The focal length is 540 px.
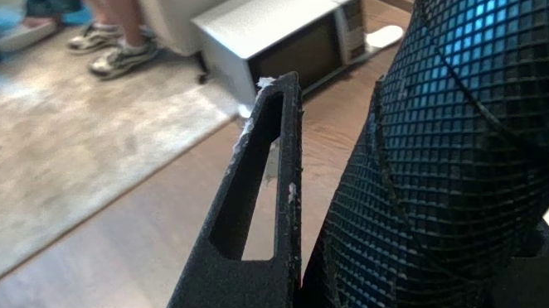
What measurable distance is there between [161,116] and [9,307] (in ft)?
2.47

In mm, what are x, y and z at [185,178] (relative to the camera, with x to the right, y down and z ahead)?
(-271, 74, 1683)

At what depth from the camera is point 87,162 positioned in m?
1.82

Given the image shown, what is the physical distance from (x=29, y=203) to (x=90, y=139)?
0.29 m

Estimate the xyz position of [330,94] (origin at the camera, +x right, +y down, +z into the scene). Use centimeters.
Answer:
(19.3, -20.1, 180.1)

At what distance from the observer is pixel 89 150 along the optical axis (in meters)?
1.86

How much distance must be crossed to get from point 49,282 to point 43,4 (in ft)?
4.37

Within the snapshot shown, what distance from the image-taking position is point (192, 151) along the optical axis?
175.5cm

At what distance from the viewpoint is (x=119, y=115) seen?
1.96 metres

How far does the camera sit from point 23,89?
7.151ft

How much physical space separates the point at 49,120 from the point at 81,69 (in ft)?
0.98

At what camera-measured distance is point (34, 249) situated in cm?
161.0

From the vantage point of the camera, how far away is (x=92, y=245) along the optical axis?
1577 mm

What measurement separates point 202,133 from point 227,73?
218mm

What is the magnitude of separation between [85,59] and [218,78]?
0.69 m

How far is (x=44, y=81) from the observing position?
219.0 centimetres

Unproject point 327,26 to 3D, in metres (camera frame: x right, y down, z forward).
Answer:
(0.176, -0.415, 1.707)

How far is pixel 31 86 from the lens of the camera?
2179 mm
